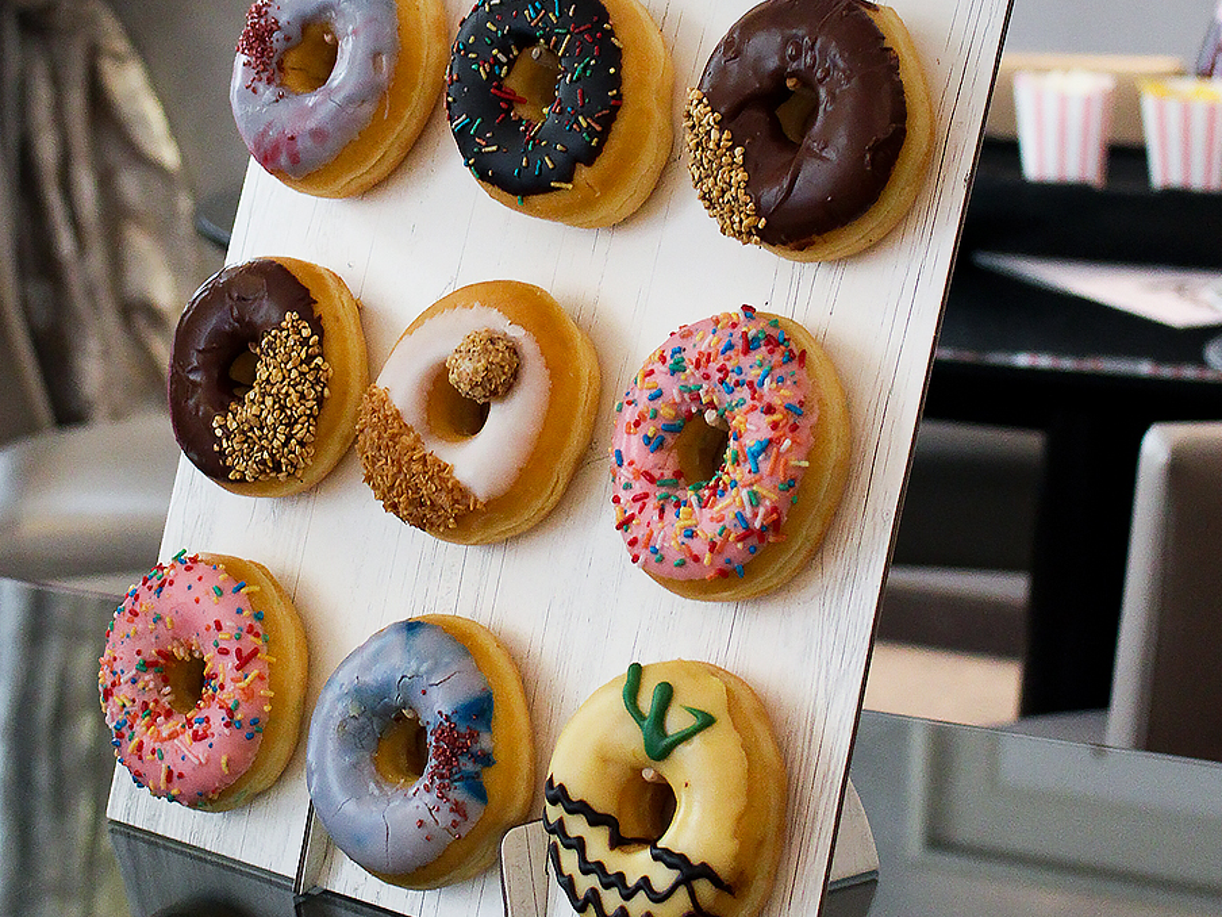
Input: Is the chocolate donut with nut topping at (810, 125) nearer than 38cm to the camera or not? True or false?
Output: False
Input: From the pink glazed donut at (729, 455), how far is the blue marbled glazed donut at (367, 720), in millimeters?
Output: 152mm
